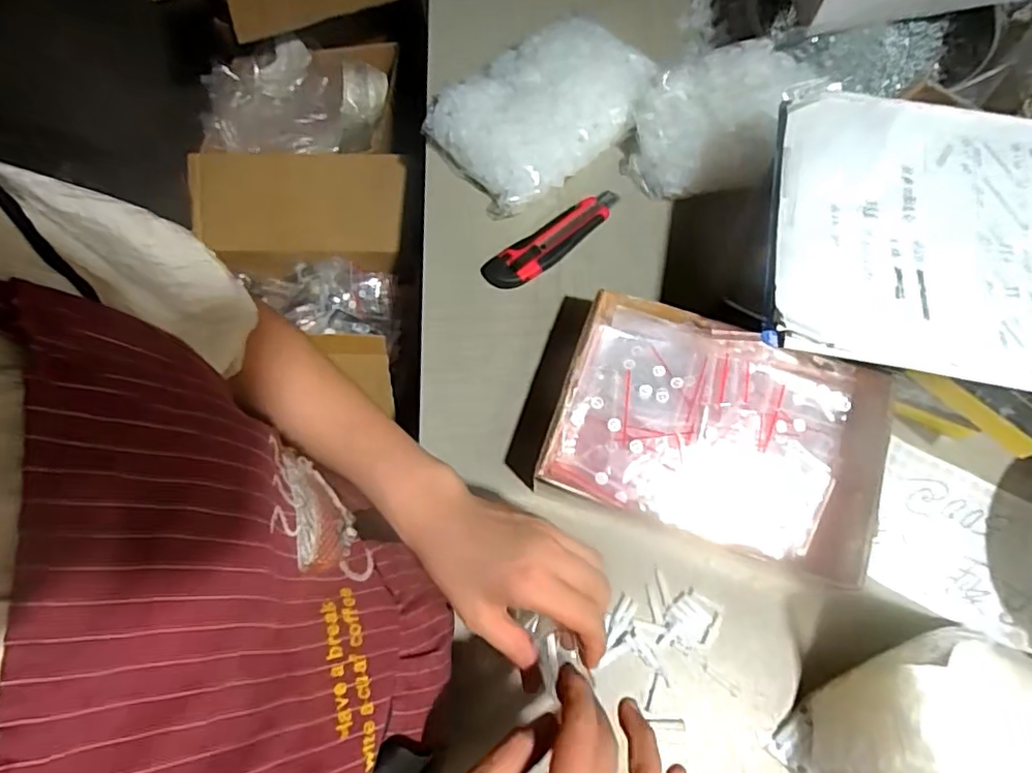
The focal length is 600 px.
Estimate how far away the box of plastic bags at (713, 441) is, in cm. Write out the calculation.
Edge pixels: (560, 392), (881, 490)
Actual size across the view ~ 28.1 cm
Size in pixels = sqrt((881 - 560)**2 + (490 - 392)**2) = 336 px
Distance from the camera = focal length * actual size / size in pixels = 600 * 28.1 / 336 = 50.2 cm
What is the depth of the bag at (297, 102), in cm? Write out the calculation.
Edge pixels: (204, 85), (390, 85)
Actual size across the view ~ 32.0 cm
Size in pixels = 390 - 204 = 186 px
Distance from the camera = focal length * actual size / size in pixels = 600 * 32.0 / 186 = 103.2 cm
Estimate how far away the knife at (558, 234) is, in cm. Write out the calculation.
Edge pixels: (486, 281), (619, 197)
Actual size across the view ~ 15.8 cm
Size in pixels = sqrt((619 - 486)**2 + (281 - 197)**2) = 157 px
Distance from the camera = focal length * actual size / size in pixels = 600 * 15.8 / 157 = 60.4 cm
